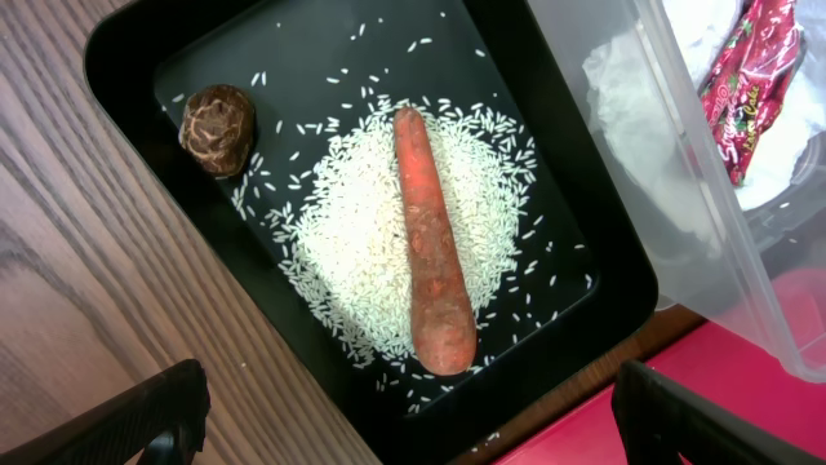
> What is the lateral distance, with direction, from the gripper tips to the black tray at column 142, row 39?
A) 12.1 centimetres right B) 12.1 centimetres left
B) 12.1 centimetres left
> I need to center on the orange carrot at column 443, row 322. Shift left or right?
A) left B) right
B) right
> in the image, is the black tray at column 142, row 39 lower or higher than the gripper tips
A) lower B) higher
B) higher
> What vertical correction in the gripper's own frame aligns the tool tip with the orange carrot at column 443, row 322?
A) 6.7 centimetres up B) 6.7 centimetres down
B) 6.7 centimetres down
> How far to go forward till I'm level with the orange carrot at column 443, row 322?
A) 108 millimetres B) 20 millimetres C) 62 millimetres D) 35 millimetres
A) 108 millimetres
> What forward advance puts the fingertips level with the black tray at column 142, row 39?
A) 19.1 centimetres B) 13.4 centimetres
B) 13.4 centimetres
